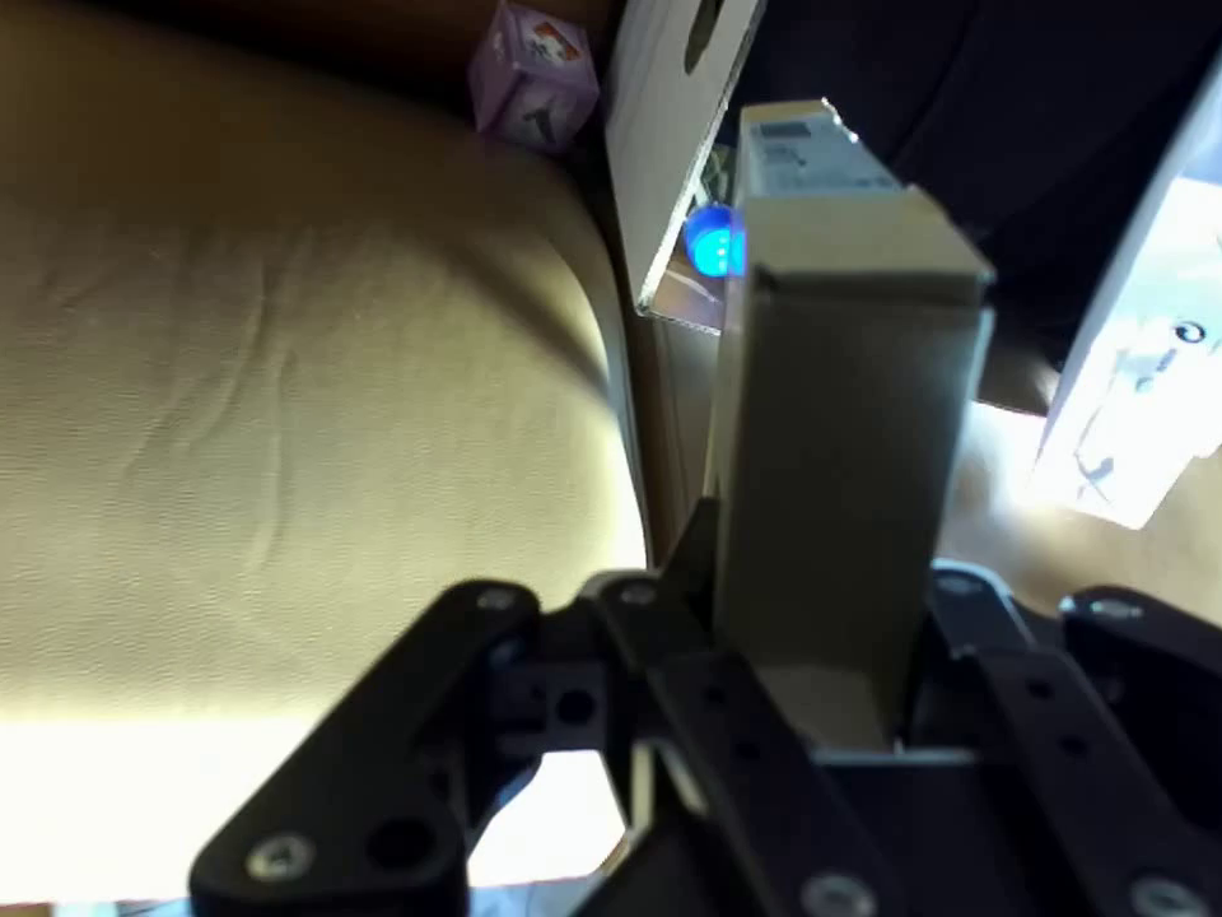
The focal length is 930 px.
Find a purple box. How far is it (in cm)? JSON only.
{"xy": [531, 74], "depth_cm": 58.3}
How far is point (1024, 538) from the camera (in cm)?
52.1
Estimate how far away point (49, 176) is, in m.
0.417
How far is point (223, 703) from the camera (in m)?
0.347
